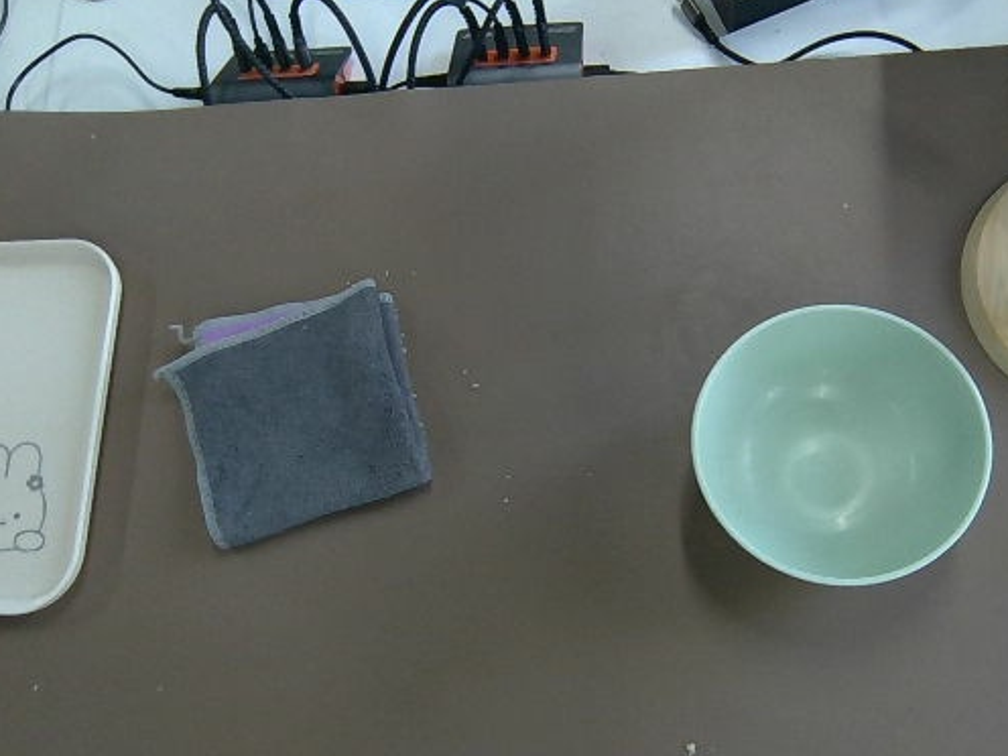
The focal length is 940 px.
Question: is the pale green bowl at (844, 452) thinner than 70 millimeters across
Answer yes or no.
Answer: no

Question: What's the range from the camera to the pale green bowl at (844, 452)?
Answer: 47.5 centimeters

